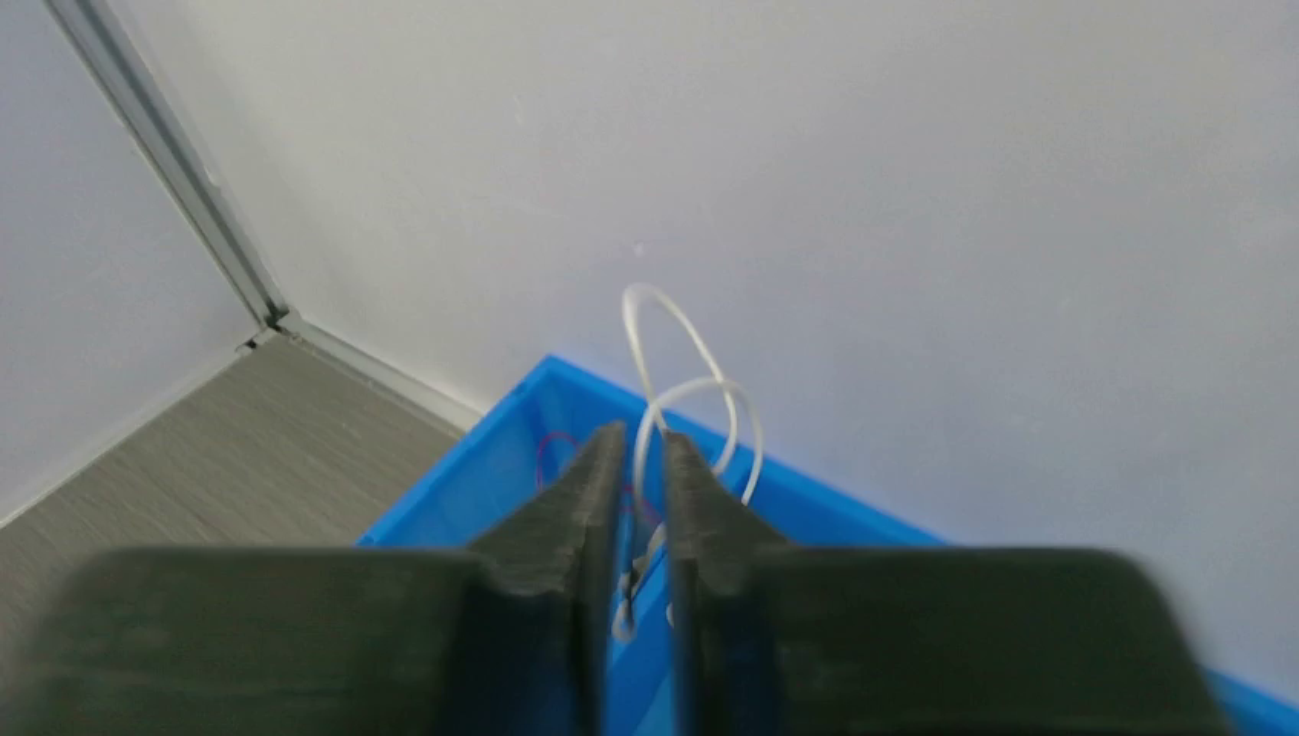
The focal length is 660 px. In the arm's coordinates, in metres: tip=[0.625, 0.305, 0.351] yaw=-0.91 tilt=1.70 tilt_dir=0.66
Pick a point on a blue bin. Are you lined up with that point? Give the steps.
Blue bin: at (475, 445)
Where the gripper would land if lowered vertically: below the image
Error right in the image: about -0.118 m
Error up in the image: about 0.173 m
Image right, in the arm's axes = (cos(yaw), sin(yaw)) = (cos(-0.91), sin(-0.91)) = (0.614, -0.790)
Image up, in the arm's axes = (-sin(yaw), cos(yaw)) = (0.790, 0.614)
Move = error right * image right + error up * image up = -0.118 * (0.614, -0.790) + 0.173 * (0.790, 0.614) = (0.064, 0.199) m
Target = tip + move = (0.625, 0.305) + (0.064, 0.199) = (0.689, 0.504) m
Length of the move = sqrt(0.064^2 + 0.199^2) = 0.209 m
Lined up (within 0.02 m)? 0.209 >= 0.02, so no
